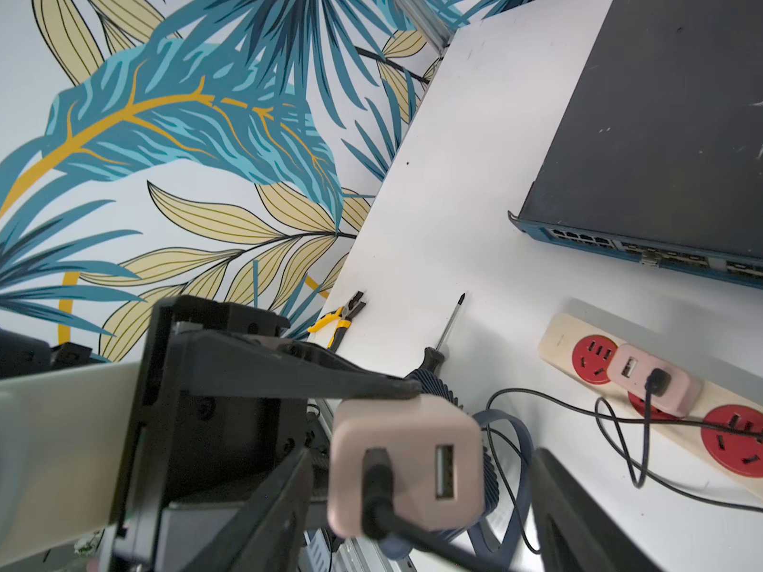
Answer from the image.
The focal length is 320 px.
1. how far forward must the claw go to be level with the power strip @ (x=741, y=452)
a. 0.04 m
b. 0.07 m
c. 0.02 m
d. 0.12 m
b.
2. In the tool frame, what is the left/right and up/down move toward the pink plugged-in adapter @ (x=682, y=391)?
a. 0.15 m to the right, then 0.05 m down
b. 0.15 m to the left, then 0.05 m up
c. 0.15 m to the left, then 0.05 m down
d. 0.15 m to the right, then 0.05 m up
a.
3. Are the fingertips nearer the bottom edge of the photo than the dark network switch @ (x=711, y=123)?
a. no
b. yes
b.
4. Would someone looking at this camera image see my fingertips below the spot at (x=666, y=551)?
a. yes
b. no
b.
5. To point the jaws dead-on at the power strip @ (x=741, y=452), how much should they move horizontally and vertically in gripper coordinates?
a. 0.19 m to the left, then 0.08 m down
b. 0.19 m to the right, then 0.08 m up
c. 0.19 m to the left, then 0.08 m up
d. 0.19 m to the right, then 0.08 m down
d.
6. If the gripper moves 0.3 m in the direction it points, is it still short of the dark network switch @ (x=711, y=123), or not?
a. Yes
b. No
b.
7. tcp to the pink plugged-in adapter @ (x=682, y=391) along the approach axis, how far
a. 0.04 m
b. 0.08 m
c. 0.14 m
b.
